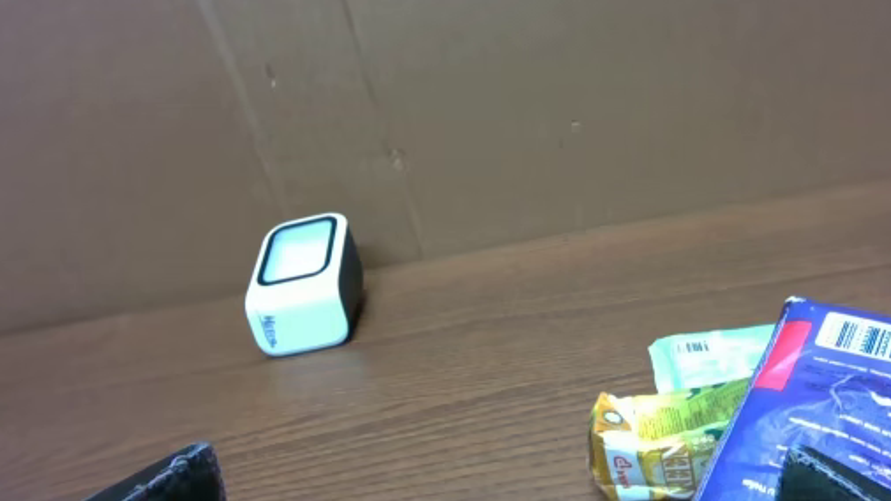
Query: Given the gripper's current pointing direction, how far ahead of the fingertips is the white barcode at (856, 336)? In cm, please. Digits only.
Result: 11.8
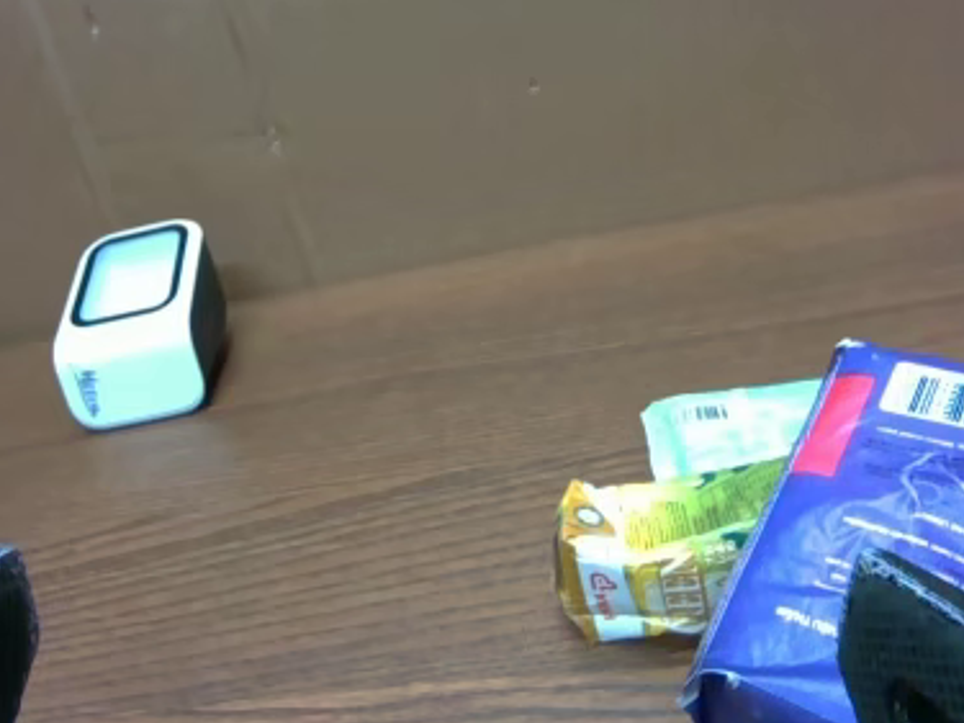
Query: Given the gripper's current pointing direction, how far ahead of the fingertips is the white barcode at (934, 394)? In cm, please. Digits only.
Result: 12.0
